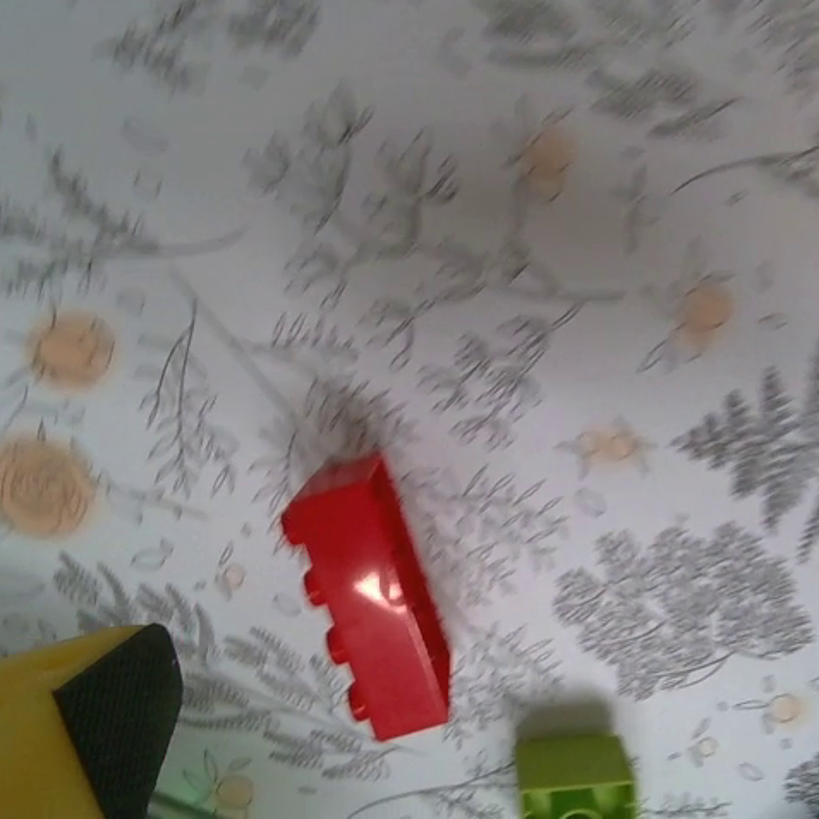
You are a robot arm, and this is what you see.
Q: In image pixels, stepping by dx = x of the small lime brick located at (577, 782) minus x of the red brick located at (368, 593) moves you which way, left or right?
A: Right
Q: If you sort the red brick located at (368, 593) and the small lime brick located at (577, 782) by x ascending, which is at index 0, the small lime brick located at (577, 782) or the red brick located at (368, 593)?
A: The red brick
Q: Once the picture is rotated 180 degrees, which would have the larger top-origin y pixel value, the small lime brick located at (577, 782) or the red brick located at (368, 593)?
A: The red brick
